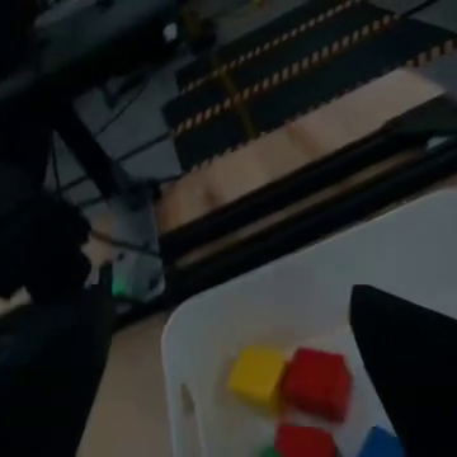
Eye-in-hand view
**Find how much the yellow block @ column 257, row 375 is above or below the end effector axis, per the wrist camera. Use centimetres. Reply in plain English.**
The gripper's vertical error to the yellow block @ column 257, row 375, expressed in its own frame, is 11 centimetres down.

**Is it a move to the right to line the TCP up with the yellow block @ column 257, row 375? (Y/N)**
Y

